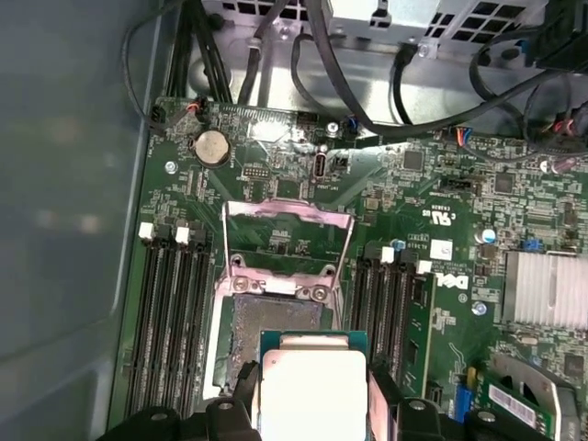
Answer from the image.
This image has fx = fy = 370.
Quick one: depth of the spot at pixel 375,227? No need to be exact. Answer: 9 inches, roughly.
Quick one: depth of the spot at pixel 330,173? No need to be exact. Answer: 9 inches, roughly.
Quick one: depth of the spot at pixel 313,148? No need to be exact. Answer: 9 inches, roughly.
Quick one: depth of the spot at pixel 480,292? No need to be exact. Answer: 9 inches, roughly.
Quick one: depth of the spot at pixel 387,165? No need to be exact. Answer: 9 inches, roughly.
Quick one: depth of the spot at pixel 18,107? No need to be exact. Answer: 5 inches, roughly.
